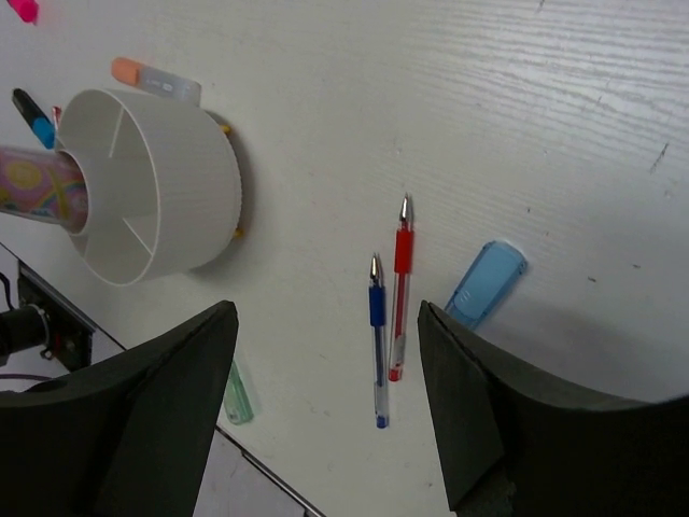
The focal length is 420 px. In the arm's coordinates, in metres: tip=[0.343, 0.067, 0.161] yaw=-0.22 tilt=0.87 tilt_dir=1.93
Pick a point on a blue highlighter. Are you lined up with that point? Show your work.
Blue highlighter: at (498, 266)
Going straight down, the gripper lands at: (462, 254)
Gap right in the picture ≈ 0.026 m
Gap up in the picture ≈ -0.003 m
Picture right, in the arm's axes = (cos(yaw), sin(yaw)) = (cos(-0.22), sin(-0.22)) = (0.976, -0.218)
Picture up, in the arm's axes = (-sin(yaw), cos(yaw)) = (0.218, 0.976)
Move = gap right * picture right + gap up * picture up = 0.026 * (0.976, -0.218) + (-0.003) * (0.218, 0.976) = (0.025, -0.009) m
Goal = tip + move = (0.343, 0.067) + (0.025, -0.009) = (0.368, 0.058) m
Length of the move = sqrt(0.025^2 + (-0.009)^2) = 0.027 m
Lined up (within 0.02 m)? 0.027 >= 0.02, so no
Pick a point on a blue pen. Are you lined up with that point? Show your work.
Blue pen: at (377, 291)
Going straight down, the gripper lands at: (462, 254)
Gap right in the picture ≈ -0.059 m
Gap up in the picture ≈ -0.033 m
Picture right, in the arm's axes = (cos(yaw), sin(yaw)) = (cos(-0.22), sin(-0.22)) = (0.976, -0.218)
Picture up, in the arm's axes = (-sin(yaw), cos(yaw)) = (0.218, 0.976)
Move = gap right * picture right + gap up * picture up = -0.059 * (0.976, -0.218) + (-0.033) * (0.218, 0.976) = (-0.065, -0.019) m
Goal = tip + move = (0.343, 0.067) + (-0.065, -0.019) = (0.278, 0.048) m
Length of the move = sqrt((-0.065)^2 + (-0.019)^2) = 0.068 m
Lined up (within 0.02 m)? 0.068 >= 0.02, so no
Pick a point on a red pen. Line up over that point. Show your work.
Red pen: at (405, 234)
Going straight down, the gripper lands at: (462, 254)
Gap right in the picture ≈ -0.037 m
Gap up in the picture ≈ 0.010 m
Picture right, in the arm's axes = (cos(yaw), sin(yaw)) = (cos(-0.22), sin(-0.22)) = (0.976, -0.218)
Picture up, in the arm's axes = (-sin(yaw), cos(yaw)) = (0.218, 0.976)
Move = gap right * picture right + gap up * picture up = -0.037 * (0.976, -0.218) + 0.010 * (0.218, 0.976) = (-0.034, 0.018) m
Goal = tip + move = (0.343, 0.067) + (-0.034, 0.018) = (0.309, 0.085) m
Length of the move = sqrt((-0.034)^2 + 0.018^2) = 0.038 m
Already lined up (within 0.02 m)? 0.038 >= 0.02, so no
